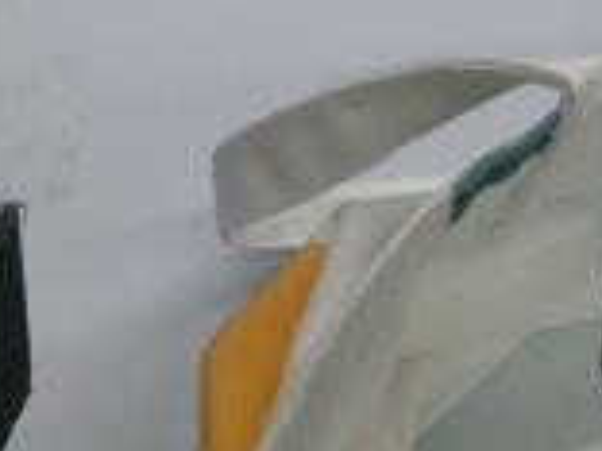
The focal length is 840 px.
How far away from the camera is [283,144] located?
0.748 feet

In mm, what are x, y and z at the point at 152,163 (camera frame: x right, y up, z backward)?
(-58, 24, -323)

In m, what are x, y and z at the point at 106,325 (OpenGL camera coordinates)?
(-0.063, -0.032, -0.264)

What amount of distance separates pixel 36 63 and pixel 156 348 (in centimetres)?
17.2

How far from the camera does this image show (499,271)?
211 millimetres

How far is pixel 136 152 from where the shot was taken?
1.076 feet

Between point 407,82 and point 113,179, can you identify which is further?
point 113,179

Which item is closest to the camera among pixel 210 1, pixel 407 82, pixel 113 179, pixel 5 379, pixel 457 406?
pixel 5 379

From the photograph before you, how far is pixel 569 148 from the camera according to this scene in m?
0.18

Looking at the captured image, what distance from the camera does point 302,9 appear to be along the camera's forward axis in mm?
417

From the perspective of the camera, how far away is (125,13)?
1.326 feet

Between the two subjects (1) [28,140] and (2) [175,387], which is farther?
(1) [28,140]

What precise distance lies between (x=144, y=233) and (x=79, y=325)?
0.05m

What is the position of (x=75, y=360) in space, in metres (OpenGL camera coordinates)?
(-0.070, -0.041, -0.253)

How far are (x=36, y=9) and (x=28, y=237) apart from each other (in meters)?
0.16

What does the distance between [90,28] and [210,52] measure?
0.06 meters

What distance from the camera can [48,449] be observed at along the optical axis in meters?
0.23

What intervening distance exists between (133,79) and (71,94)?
0.094 ft

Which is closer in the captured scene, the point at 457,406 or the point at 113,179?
the point at 457,406

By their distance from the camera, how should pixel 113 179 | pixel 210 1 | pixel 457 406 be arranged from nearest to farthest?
pixel 457 406 → pixel 113 179 → pixel 210 1

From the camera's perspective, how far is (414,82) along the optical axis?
204 millimetres

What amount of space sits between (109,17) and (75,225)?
14.7 cm

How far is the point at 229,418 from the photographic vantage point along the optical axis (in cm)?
17.7
